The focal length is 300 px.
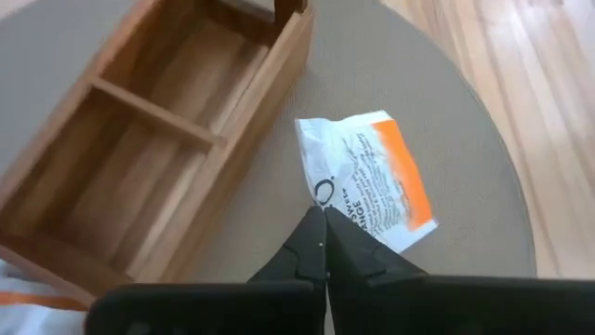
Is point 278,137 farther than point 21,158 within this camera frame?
Yes

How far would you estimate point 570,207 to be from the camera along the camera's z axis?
0.183 m

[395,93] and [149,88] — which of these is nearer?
[149,88]

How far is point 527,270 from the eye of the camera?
0.561 feet

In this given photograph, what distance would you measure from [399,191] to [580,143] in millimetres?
152

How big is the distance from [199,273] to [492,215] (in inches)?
6.76

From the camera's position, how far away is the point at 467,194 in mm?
180

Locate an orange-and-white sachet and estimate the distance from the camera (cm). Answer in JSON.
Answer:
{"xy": [372, 181], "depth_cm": 13.0}

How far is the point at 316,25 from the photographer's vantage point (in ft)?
0.667

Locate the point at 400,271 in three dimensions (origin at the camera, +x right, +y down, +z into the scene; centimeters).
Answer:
(2.2, 2.1, 6.2)

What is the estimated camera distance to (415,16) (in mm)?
211

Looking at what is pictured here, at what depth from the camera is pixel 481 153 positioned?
187 millimetres

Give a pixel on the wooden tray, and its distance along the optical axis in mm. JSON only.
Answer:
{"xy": [140, 140], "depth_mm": 170}

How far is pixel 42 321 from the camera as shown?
0.109 m

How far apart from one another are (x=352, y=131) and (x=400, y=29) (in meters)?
0.118

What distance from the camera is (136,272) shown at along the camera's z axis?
0.500 feet

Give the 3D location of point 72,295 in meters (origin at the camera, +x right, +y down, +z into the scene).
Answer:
(-0.083, 0.047, 0.112)

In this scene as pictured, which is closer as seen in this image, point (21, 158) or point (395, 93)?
point (21, 158)

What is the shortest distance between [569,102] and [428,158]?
0.111 m
